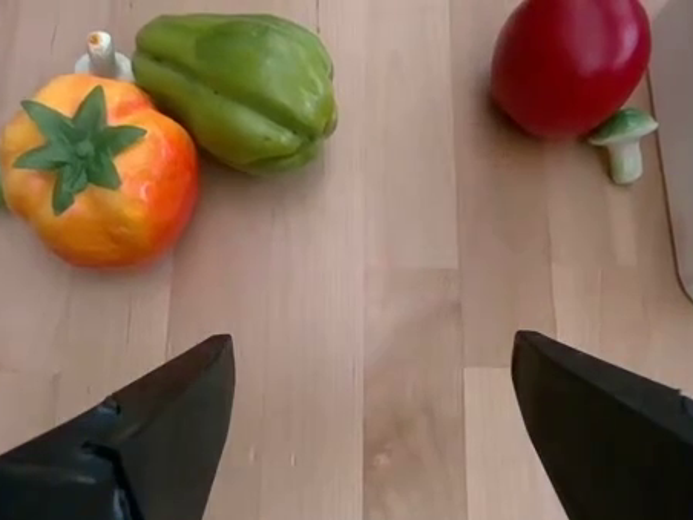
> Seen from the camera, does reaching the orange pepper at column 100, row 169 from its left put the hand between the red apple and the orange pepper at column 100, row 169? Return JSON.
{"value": "no"}
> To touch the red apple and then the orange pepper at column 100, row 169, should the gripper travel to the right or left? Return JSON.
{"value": "left"}
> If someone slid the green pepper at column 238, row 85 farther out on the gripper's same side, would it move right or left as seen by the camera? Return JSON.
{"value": "left"}
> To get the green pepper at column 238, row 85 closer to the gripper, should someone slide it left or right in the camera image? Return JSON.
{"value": "right"}
